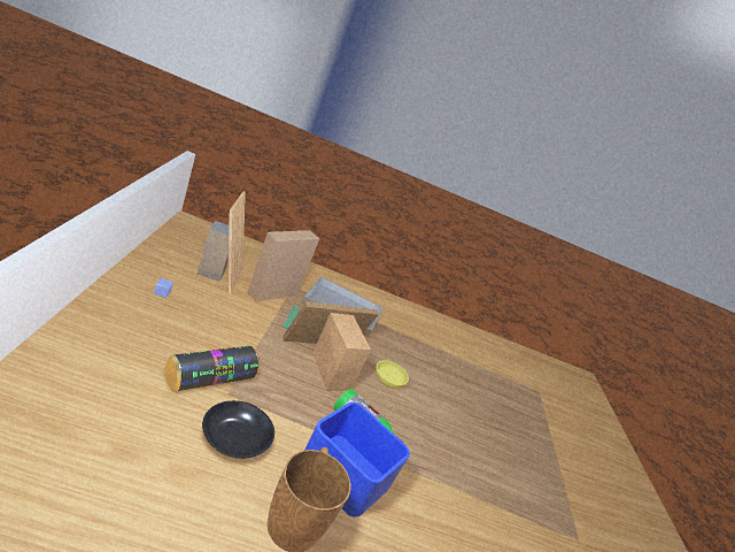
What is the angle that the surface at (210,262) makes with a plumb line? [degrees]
0
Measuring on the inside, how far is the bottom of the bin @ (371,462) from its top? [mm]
69
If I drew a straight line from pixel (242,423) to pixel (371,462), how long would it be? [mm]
203
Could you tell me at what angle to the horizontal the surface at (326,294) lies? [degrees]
1
